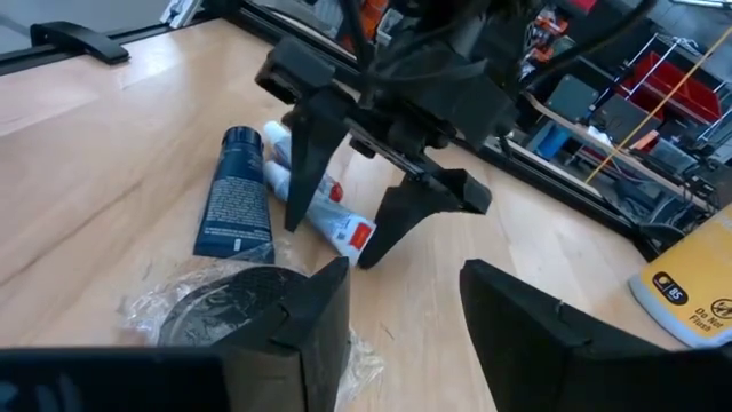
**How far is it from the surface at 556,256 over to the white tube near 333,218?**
roughly 29.7 cm

